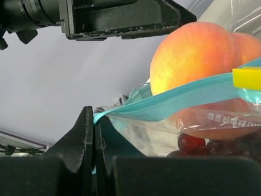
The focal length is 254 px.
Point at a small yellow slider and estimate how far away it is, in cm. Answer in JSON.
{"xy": [249, 78], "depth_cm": 12.2}
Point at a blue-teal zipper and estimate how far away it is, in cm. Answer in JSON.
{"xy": [190, 88], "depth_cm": 12.5}
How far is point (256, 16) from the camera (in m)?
0.428
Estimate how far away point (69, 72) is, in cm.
69.1
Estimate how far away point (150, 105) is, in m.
0.123
